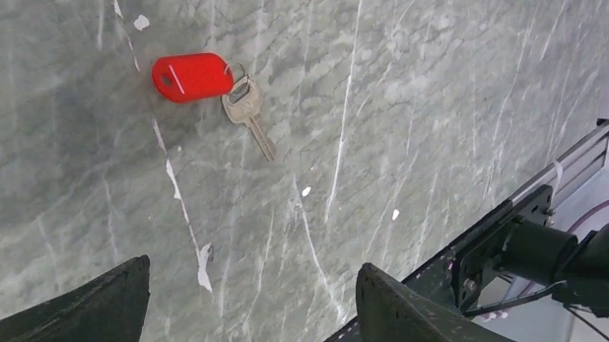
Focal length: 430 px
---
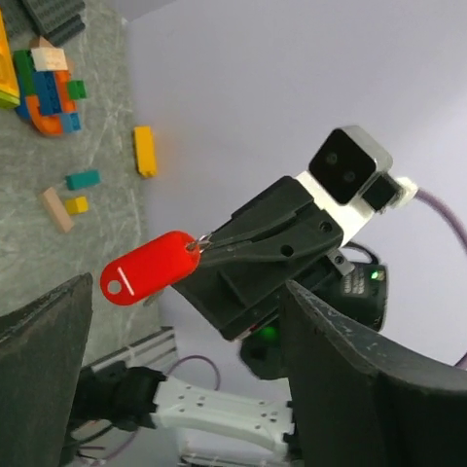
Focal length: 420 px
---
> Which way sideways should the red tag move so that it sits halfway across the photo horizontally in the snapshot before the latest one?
Right.
